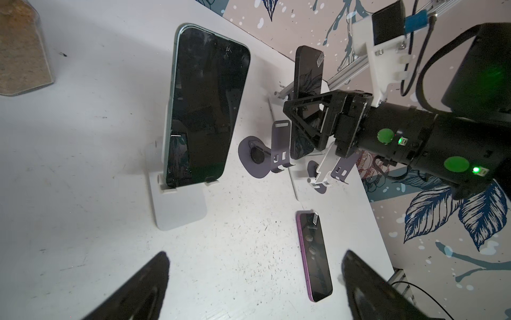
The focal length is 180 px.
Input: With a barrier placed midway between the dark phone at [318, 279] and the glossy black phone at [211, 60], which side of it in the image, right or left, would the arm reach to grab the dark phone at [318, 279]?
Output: Right.
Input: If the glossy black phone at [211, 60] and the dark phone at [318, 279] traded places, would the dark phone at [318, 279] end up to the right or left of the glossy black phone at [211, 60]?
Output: Left.
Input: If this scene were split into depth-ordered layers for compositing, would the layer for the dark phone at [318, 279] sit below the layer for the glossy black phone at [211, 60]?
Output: Yes.
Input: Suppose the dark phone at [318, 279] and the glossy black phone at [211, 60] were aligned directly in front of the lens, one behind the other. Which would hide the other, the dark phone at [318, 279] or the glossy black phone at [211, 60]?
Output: The glossy black phone.
